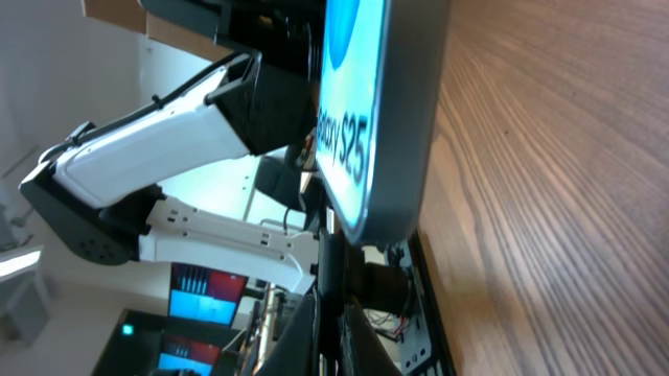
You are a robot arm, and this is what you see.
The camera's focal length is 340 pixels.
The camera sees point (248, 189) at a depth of 3.5 m.
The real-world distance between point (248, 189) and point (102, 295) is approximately 2.2 m.
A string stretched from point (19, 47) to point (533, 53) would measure 3.9 m.
